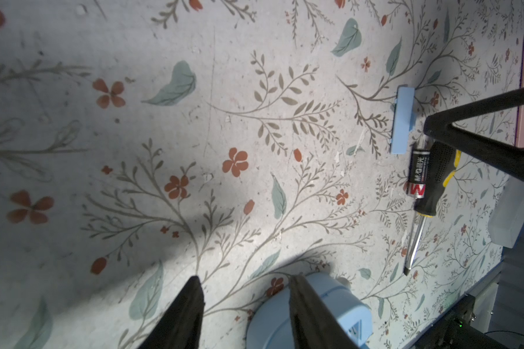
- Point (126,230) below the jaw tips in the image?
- no
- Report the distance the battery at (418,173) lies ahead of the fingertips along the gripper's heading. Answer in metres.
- about 0.115 metres
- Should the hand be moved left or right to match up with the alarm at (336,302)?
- right
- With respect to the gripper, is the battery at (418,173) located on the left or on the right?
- right
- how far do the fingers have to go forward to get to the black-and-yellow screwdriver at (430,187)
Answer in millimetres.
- about 116 millimetres
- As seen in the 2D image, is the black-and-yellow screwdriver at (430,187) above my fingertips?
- yes
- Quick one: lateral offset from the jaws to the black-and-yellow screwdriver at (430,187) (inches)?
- right: 7.8 inches
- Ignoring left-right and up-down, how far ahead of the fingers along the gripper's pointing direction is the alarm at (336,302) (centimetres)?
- about 1.9 centimetres
